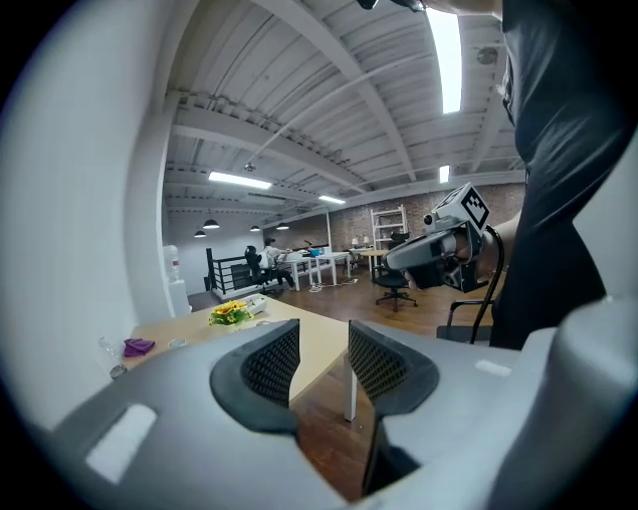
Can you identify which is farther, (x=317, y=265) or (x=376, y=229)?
(x=376, y=229)

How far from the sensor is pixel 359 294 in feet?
10.064

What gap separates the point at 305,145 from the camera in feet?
7.991

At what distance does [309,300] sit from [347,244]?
3.308 meters

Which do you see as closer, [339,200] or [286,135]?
[286,135]

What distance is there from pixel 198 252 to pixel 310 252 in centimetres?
449.9

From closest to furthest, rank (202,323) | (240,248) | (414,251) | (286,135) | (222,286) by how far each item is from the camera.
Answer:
(414,251) → (202,323) → (286,135) → (222,286) → (240,248)

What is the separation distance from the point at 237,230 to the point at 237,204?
1323mm

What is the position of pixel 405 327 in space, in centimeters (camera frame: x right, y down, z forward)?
(110.0, 94.2, 168.6)

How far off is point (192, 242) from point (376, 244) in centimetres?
686.6

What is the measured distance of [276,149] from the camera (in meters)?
2.027

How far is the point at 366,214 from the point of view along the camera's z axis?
5.263 m

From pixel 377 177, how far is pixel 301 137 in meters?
2.798

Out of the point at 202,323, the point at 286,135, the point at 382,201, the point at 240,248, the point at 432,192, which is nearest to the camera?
the point at 202,323

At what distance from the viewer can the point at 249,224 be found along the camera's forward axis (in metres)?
6.393

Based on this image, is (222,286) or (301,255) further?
(301,255)

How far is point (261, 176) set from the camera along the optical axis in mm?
3583

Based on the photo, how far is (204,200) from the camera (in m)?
4.276

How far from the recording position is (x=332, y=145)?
2508mm

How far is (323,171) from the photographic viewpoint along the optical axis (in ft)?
9.557

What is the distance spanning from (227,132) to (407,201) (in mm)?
5035

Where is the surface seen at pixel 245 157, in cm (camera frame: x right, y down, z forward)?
(-146.5, -193.7, 252.2)

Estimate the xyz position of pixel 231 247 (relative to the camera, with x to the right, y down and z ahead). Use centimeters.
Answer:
(-366.4, -30.2, 586.3)
